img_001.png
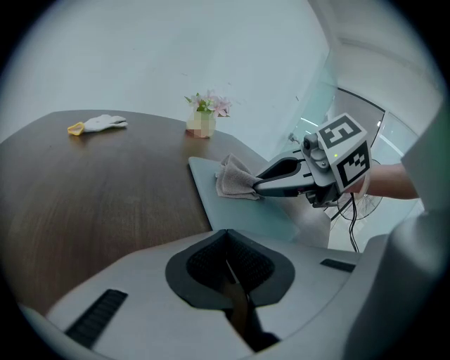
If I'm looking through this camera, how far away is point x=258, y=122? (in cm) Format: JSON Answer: {"result_cm": 84.1}
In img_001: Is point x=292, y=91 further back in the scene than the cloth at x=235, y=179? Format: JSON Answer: {"result": true}
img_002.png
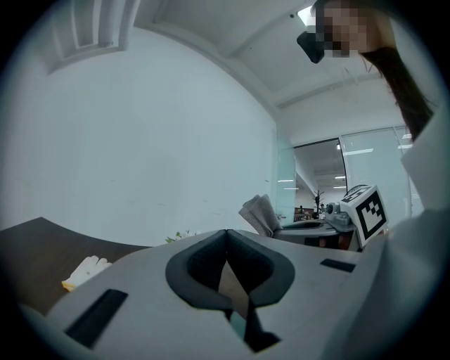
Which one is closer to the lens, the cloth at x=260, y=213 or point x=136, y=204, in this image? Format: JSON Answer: {"result": "cloth at x=260, y=213"}
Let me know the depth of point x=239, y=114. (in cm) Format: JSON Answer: {"result_cm": 109.0}
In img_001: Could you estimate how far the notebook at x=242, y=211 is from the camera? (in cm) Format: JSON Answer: {"result_cm": 15.8}
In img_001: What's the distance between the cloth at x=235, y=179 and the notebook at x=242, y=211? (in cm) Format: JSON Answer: {"result_cm": 5.3}
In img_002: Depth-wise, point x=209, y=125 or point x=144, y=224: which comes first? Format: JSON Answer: {"result": "point x=144, y=224"}
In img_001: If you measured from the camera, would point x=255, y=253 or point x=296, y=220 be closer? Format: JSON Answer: {"result": "point x=255, y=253"}
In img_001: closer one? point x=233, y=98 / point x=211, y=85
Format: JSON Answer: {"result": "point x=211, y=85"}
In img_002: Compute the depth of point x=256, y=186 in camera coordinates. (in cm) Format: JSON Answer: {"result_cm": 113.0}
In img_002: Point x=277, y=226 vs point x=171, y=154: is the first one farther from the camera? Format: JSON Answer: {"result": false}
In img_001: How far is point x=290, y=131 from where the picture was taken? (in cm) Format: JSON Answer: {"result_cm": 111.8}
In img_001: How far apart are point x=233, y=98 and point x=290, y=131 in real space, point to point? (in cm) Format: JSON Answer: {"result_cm": 88.2}
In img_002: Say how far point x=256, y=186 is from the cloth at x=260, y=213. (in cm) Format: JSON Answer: {"result_cm": 101.1}
